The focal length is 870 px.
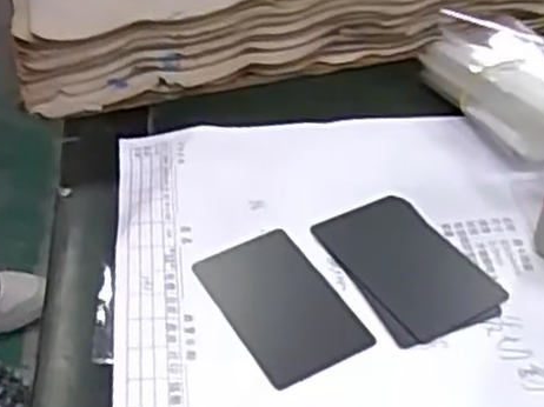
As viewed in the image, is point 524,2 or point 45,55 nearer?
point 45,55

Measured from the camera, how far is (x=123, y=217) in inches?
18.37

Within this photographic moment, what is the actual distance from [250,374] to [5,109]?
1706 mm

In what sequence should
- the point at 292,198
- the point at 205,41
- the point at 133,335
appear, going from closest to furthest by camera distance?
the point at 133,335
the point at 292,198
the point at 205,41

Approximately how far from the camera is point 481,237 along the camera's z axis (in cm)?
46.2

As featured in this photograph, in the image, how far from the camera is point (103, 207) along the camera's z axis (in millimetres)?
488

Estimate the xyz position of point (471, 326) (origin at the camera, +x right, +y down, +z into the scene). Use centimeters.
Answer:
(9.0, 5.5, 41.6)

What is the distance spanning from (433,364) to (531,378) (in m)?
0.04

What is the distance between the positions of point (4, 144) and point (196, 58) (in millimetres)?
1375

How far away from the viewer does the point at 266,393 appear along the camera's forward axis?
1.273 feet

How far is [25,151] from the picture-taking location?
177.9 cm

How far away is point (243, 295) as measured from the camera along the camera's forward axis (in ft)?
1.41

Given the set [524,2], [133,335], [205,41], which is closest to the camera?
[133,335]

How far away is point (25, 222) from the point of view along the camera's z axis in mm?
1578

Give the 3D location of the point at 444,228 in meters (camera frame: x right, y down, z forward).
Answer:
(0.088, 0.012, 0.461)

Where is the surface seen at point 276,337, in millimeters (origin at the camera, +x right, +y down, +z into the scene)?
(1, 61, 407)

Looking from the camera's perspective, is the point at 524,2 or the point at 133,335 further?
the point at 524,2

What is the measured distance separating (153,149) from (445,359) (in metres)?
0.20

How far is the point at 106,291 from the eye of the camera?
43.6 centimetres

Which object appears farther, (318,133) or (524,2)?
(524,2)

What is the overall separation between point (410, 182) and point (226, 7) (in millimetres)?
152

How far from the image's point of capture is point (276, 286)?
43.3 centimetres
